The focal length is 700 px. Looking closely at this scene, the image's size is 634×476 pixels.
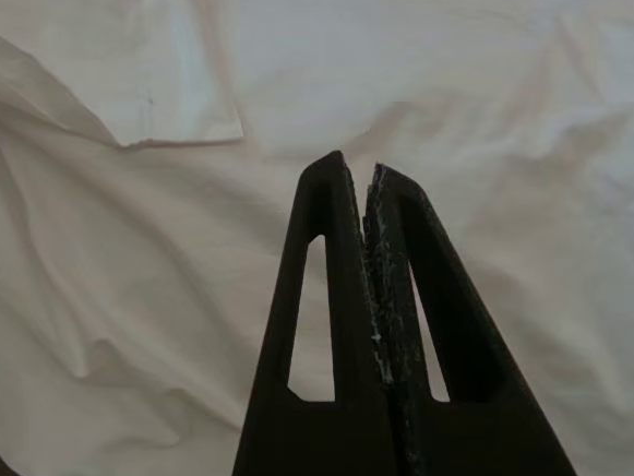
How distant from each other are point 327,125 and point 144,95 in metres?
0.096

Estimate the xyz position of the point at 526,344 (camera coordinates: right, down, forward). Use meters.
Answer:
(0.111, 0.056, 0.379)

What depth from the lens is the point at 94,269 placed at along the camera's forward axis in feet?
1.216

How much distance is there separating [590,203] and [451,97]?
0.299 ft

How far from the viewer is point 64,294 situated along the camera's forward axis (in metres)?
0.376

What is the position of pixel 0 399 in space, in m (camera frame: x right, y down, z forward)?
(-0.157, 0.079, 0.348)

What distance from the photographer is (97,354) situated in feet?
1.150

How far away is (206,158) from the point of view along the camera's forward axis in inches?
13.89

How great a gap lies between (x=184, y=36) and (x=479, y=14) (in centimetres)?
17.4

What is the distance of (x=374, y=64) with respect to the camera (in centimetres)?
38.2

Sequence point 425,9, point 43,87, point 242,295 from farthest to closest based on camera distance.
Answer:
point 425,9 > point 242,295 > point 43,87

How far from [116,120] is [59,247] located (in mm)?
77

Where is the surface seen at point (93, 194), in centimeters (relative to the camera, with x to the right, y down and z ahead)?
(-11.4, -2.2, 35.7)

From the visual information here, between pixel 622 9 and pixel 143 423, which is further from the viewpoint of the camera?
pixel 622 9

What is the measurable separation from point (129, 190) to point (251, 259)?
0.230 feet

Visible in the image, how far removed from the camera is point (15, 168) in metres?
0.362

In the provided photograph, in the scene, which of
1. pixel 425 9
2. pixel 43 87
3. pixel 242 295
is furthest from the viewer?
pixel 425 9

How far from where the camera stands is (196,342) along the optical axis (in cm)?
37.7

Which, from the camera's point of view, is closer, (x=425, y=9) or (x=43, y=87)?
(x=43, y=87)

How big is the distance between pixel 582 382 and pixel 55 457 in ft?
0.888

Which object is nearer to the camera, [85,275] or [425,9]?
[85,275]

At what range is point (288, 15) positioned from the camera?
41.0 centimetres

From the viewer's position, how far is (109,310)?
1.236 feet
